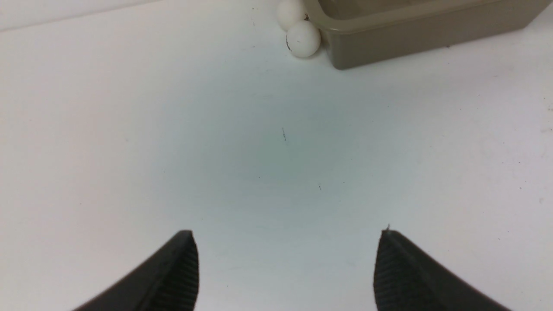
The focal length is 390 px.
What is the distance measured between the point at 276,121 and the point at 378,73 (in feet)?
0.429

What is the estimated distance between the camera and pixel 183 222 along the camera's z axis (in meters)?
0.359

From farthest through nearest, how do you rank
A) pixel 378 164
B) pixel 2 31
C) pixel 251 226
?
pixel 2 31
pixel 378 164
pixel 251 226

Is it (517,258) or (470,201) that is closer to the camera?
(517,258)

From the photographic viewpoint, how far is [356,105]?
420 mm

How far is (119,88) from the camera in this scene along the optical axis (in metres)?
0.445

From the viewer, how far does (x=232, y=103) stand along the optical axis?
0.429 meters

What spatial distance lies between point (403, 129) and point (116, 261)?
0.302 metres

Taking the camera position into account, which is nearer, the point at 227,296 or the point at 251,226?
the point at 227,296

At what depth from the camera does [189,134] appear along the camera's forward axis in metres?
0.409

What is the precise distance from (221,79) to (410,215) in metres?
0.251

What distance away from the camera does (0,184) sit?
38.7 centimetres

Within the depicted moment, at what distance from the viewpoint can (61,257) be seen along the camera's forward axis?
1.138ft

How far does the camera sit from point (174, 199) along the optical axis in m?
0.372

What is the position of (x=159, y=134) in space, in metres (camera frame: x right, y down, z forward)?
(-0.125, -0.027, 0.410)

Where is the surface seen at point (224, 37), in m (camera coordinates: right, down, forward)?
(-0.066, -0.151, 0.481)

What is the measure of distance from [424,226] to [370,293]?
79mm

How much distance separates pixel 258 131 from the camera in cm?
40.8

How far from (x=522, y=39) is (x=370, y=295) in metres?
0.359

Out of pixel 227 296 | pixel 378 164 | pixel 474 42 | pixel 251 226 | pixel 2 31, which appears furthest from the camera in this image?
pixel 2 31

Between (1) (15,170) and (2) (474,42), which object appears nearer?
(1) (15,170)

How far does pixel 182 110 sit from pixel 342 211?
8.02 inches

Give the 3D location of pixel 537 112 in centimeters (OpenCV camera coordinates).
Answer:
(26.9, -4.9, 40.7)
